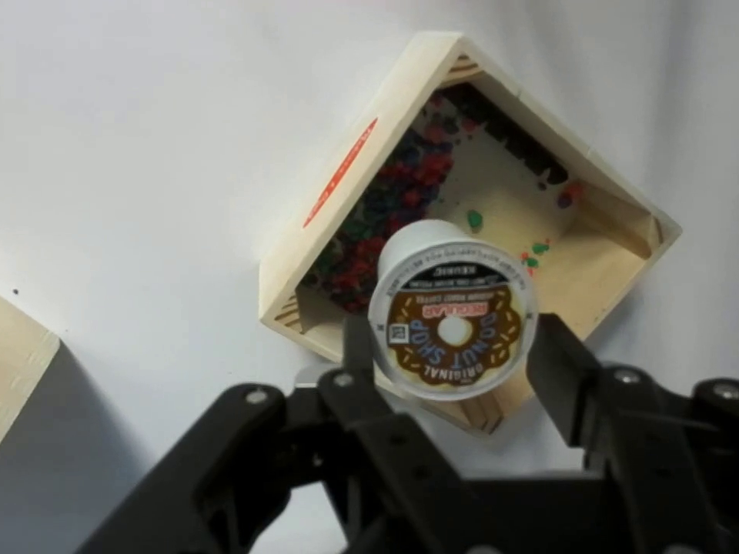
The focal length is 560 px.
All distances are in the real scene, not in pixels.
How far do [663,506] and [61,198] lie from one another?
0.863ft

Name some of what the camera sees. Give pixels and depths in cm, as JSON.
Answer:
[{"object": "white container", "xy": [453, 323], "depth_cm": 17.6}]

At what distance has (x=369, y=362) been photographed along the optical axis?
134 mm

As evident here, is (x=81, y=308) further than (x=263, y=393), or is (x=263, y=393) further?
(x=81, y=308)

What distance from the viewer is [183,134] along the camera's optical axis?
0.832 feet

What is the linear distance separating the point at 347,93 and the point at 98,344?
17.9cm

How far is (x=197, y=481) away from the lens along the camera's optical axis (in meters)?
0.091

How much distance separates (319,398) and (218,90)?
0.583 ft

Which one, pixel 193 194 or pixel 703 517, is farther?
pixel 193 194

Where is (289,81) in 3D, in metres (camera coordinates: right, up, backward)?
(-0.036, 0.087, -0.253)

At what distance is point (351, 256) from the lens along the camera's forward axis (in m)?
0.288

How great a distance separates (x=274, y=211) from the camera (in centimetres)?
27.5

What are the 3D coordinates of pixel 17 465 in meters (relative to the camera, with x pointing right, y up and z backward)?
(-0.198, -0.106, -0.311)

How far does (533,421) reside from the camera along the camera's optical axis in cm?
35.4

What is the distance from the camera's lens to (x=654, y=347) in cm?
34.8

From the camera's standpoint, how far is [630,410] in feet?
0.353

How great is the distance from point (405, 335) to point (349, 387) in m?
0.057
